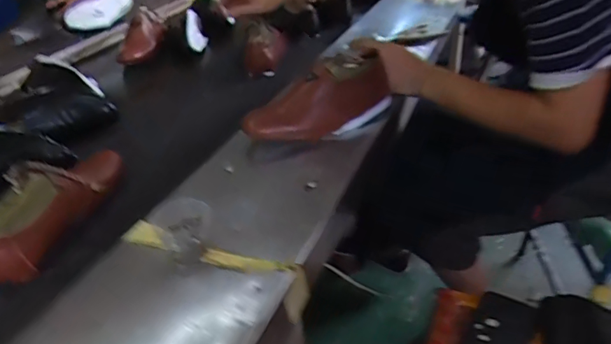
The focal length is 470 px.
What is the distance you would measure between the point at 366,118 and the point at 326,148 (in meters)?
0.091

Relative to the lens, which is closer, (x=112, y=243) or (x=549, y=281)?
(x=112, y=243)

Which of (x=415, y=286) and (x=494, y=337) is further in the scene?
(x=415, y=286)

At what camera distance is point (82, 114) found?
87.4 centimetres

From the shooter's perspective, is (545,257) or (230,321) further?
(545,257)

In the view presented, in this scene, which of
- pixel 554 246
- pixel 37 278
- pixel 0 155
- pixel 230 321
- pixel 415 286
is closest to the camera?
pixel 230 321

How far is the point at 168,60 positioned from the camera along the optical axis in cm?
130.4

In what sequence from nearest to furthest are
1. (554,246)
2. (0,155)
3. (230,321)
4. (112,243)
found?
(230,321) → (112,243) → (0,155) → (554,246)

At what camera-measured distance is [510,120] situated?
82.2 cm

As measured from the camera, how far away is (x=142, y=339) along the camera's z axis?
0.456m

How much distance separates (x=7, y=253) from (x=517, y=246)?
3.823 feet

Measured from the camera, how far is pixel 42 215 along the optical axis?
1.977ft

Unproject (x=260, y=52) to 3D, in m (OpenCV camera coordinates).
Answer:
(-0.103, -0.273, 1.083)

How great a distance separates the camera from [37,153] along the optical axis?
2.403ft

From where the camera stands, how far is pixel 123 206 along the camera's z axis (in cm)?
68.2

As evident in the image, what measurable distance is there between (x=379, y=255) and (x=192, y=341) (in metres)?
0.999

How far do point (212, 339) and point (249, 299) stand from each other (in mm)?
54

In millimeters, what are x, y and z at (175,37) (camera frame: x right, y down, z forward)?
(-340, -351, 1236)

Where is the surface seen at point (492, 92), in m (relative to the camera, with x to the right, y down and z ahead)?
(0.309, -0.132, 0.784)

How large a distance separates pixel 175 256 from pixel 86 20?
1060 mm

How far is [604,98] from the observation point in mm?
712

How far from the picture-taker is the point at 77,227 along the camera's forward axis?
2.065ft

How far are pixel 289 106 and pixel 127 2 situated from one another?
92.9 centimetres
